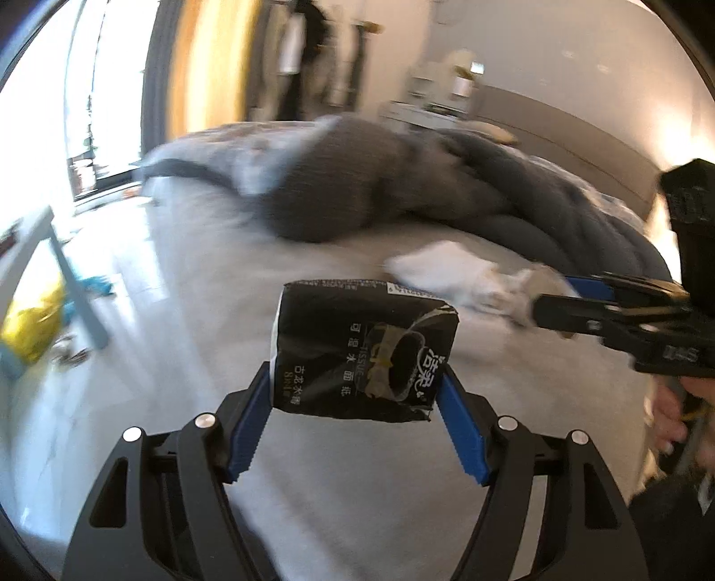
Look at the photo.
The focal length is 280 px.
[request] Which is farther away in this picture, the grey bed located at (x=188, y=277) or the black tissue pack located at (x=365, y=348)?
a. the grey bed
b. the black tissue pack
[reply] a.
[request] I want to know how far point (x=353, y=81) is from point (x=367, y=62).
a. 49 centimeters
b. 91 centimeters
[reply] a.
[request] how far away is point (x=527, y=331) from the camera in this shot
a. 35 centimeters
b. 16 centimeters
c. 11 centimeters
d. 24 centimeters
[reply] d.
